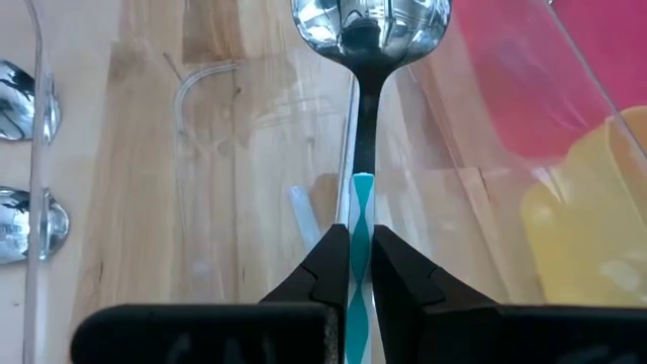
How far away does the teal-handled spoon at (365, 61) sit from the point where this was shot?
A: 9.4cm
B: 16.2cm
Answer: A: 9.4cm
How far away does pixel (431, 141) sit from the point where this was shot?
A: 12.4cm
B: 29.5cm
C: 19.1cm
D: 8.0cm
Answer: C: 19.1cm
How far away does pixel (69, 63) sit from the point where this was shot?
A: 31.5cm
B: 20.0cm
Answer: B: 20.0cm
How far away does pixel (477, 287) sit from the point where this was shot?
A: 10.7cm
B: 16.4cm
C: 4.5cm
D: 6.9cm
Answer: B: 16.4cm
How far away does pixel (107, 24) sit from the point where this was shot?
A: 21.1cm
B: 93.8cm
C: 197.8cm
D: 44.5cm
Answer: A: 21.1cm
